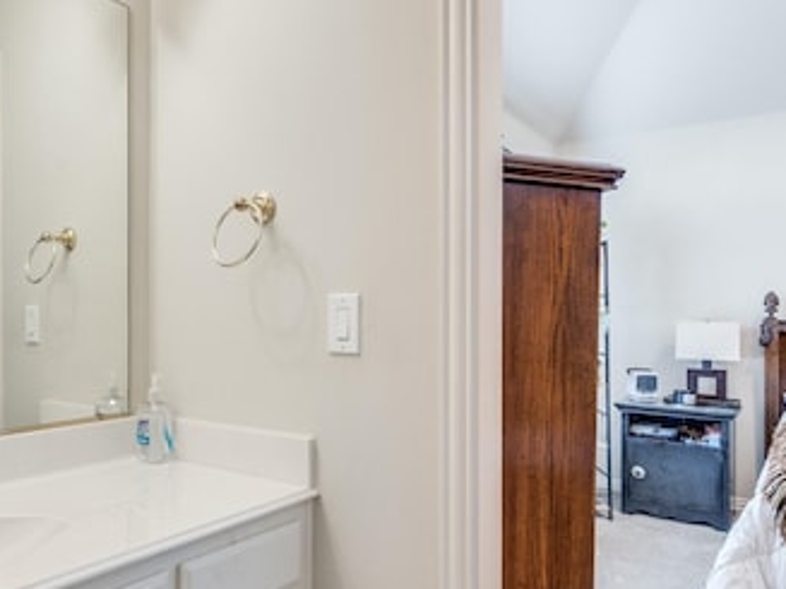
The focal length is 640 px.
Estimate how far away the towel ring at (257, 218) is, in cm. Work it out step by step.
Edge pixels: (265, 191), (221, 267)
Actual span ≈ 20.0 cm
Span in the image = √((265 - 221)² + (267 - 191)²) = 88 px
Depth = focal length · actual span / span in the image = 640 · 20.0 / 88 = 145.5 cm
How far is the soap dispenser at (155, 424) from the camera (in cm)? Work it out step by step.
Edge pixels: (155, 375), (155, 462)
Actual span ≈ 21.8 cm
Span in the image = 462 - 375 = 87 px
Depth = focal length · actual span / span in the image = 640 · 21.8 / 87 = 160.4 cm
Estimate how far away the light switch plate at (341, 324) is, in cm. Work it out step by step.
Edge pixels: (343, 292), (343, 355)
Actual span ≈ 13.3 cm
Span in the image = 355 - 292 = 63 px
Depth = focal length · actual span / span in the image = 640 · 13.3 / 63 = 135.1 cm
